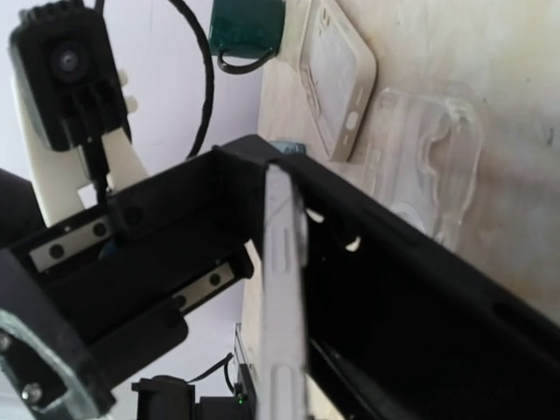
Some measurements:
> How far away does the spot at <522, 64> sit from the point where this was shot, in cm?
12.8 centimeters
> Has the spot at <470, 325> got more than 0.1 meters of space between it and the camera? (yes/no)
No
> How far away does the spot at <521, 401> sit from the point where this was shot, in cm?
7.4 centimeters
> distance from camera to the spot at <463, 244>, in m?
0.156 meters
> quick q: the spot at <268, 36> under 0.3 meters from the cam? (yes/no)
No
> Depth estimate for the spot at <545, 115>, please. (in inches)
4.6 inches
